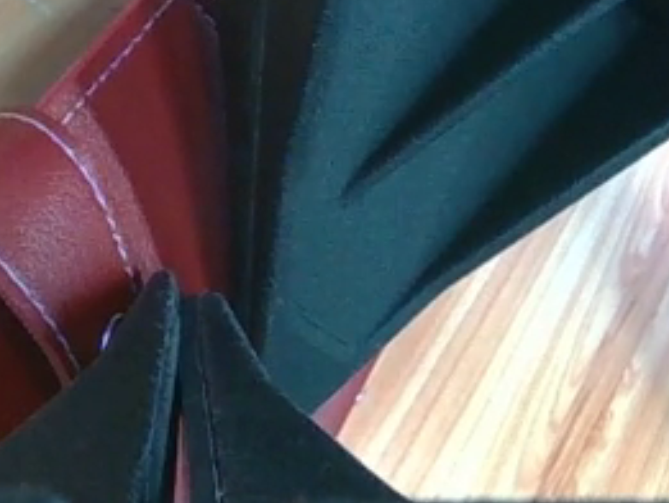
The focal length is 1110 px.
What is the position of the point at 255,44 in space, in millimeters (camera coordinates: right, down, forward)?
(-10, -26, 138)

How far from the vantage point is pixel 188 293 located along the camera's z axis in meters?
0.150

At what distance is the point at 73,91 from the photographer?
0.453ft

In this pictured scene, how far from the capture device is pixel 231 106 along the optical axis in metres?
0.149

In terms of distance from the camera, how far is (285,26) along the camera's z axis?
130 mm

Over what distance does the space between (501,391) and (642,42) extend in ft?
0.379

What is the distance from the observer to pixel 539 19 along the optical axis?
0.137m

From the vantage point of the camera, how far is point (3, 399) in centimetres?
12.6

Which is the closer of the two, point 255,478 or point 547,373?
point 255,478

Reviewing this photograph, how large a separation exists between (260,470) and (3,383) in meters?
0.051

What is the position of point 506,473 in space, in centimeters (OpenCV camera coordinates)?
(3.6, 4.7, 25.0)

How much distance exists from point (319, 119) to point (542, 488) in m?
0.152

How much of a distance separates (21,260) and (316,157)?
0.126ft

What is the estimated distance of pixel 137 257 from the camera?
141 mm

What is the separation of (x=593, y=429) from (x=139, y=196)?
0.173 metres

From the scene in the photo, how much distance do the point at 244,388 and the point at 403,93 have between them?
1.97 inches

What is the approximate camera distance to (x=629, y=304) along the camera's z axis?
1.002 ft

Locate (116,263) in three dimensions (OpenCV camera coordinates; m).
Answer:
(-0.027, 0.001, 0.136)

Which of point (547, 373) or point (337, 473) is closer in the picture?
point (337, 473)

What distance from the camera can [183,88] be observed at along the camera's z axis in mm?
152
